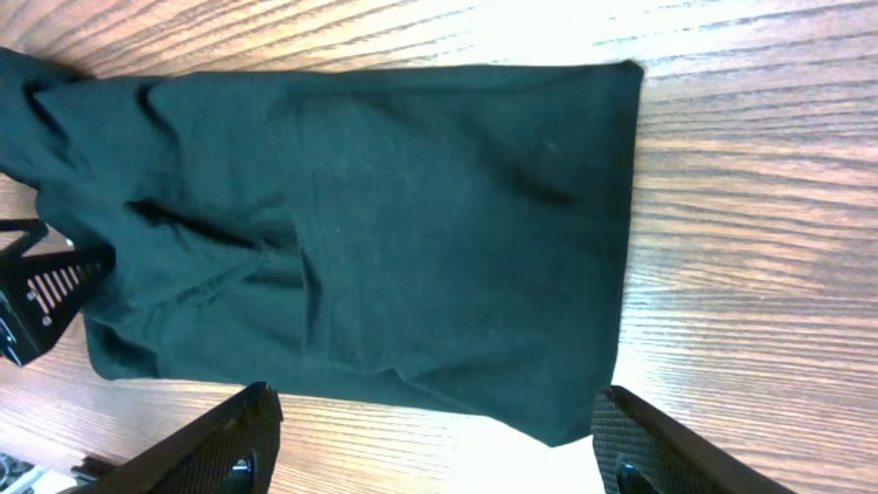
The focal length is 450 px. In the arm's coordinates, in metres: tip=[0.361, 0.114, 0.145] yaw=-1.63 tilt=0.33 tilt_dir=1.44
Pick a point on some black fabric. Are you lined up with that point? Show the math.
Black fabric: at (361, 221)
Going straight down, the gripper lands at: (531, 209)
Error right in the image ≈ -0.092 m
Error up in the image ≈ -0.016 m
Image right, in the arm's axes = (cos(yaw), sin(yaw)) = (cos(-1.63), sin(-1.63)) = (-0.059, -0.998)
Image up, in the arm's axes = (-sin(yaw), cos(yaw)) = (0.998, -0.059)
Move = error right × image right + error up × image up = -0.092 × (-0.059, -0.998) + (-0.016) × (0.998, -0.059) = (-0.011, 0.093) m
New position = tip + move = (0.361, 0.114) + (-0.011, 0.093) = (0.350, 0.207) m
Length of the move = √((-0.011)² + 0.093²) = 0.094 m
Lined up (within 0.02 m)? 0.094 ≥ 0.02, so no
